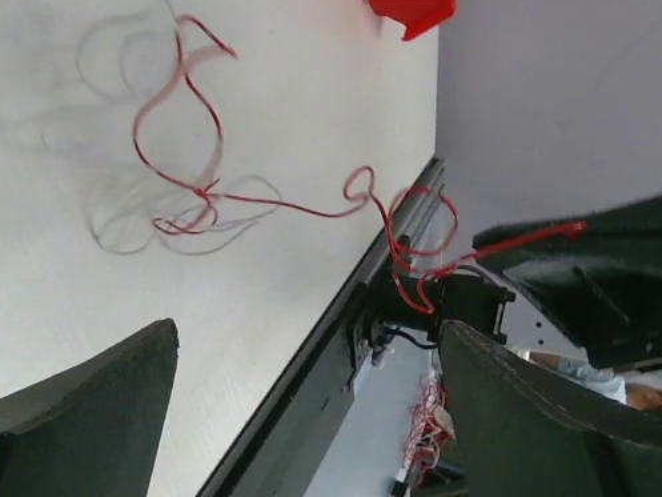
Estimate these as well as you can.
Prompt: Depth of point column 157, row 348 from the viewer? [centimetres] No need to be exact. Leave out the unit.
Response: 13

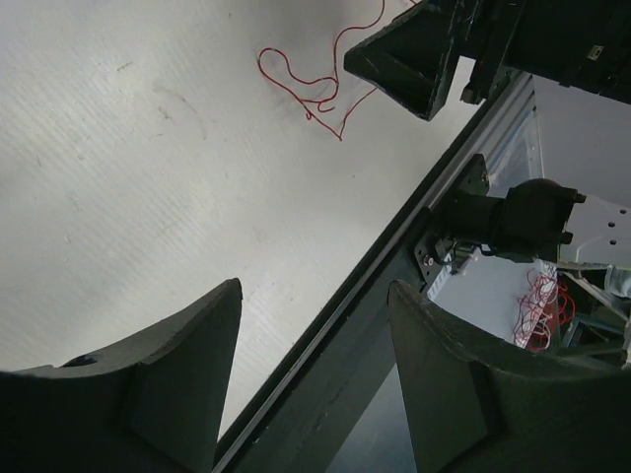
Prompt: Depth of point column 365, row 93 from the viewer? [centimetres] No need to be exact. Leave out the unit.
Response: 38

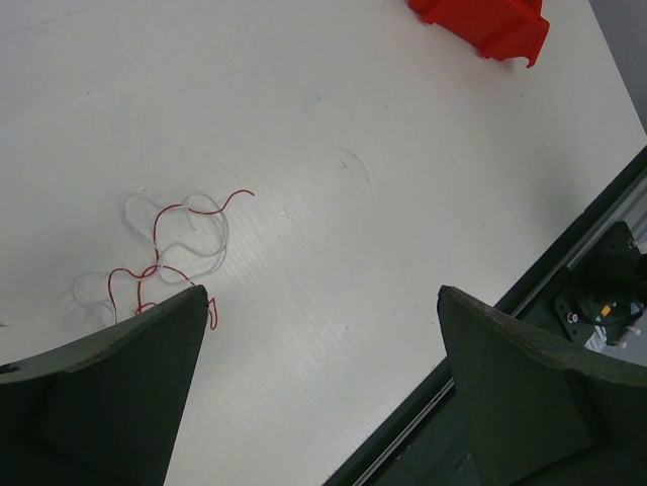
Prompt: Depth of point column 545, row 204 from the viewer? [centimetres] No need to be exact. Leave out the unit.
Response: 51

